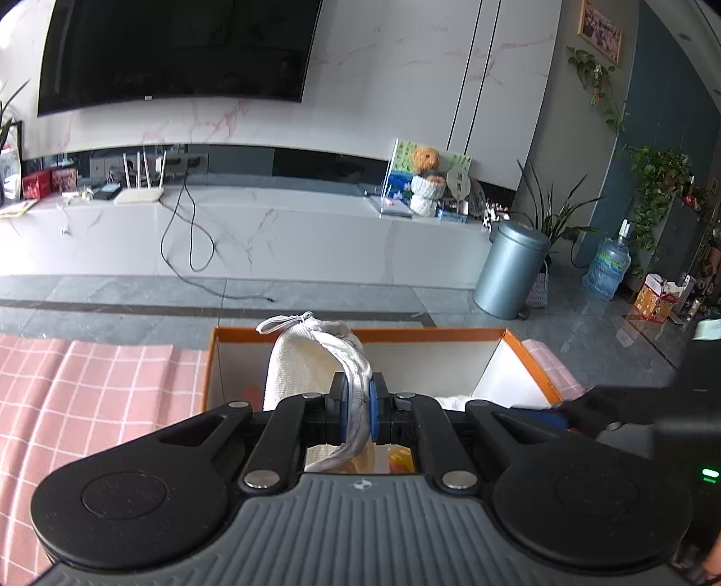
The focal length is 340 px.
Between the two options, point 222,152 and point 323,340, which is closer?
point 323,340

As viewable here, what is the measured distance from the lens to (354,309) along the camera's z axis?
1270 millimetres

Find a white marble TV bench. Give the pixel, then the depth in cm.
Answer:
[271, 225], 119.9 cm

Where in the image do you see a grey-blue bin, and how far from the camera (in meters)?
(512,270), 1.316 meters

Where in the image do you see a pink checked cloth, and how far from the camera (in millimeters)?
(90, 397), 270 millimeters

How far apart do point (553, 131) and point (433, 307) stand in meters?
1.224

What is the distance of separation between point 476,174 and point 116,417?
1692 millimetres

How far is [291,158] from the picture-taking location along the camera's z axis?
132.4cm

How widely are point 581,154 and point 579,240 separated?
62.5 cm

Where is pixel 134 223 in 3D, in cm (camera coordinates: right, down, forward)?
(-85.1, -28.8, 103.3)

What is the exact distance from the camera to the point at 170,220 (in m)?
1.072

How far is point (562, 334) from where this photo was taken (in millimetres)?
1421

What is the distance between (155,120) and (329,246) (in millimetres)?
939

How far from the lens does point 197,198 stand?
112.3 centimetres

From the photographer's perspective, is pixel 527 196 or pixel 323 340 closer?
pixel 323 340

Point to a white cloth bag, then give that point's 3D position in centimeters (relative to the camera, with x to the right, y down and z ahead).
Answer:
(295, 365), at (-3.2, 3.2, 15.9)

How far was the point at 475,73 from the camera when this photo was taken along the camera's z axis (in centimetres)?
123.0

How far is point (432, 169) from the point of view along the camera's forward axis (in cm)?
136.9

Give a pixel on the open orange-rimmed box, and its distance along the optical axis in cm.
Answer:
[433, 334], 31.6 cm

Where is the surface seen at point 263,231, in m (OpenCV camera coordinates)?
(-0.367, -0.256, 1.206)

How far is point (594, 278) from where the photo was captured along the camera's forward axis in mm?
1966

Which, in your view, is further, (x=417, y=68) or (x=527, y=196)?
(x=527, y=196)
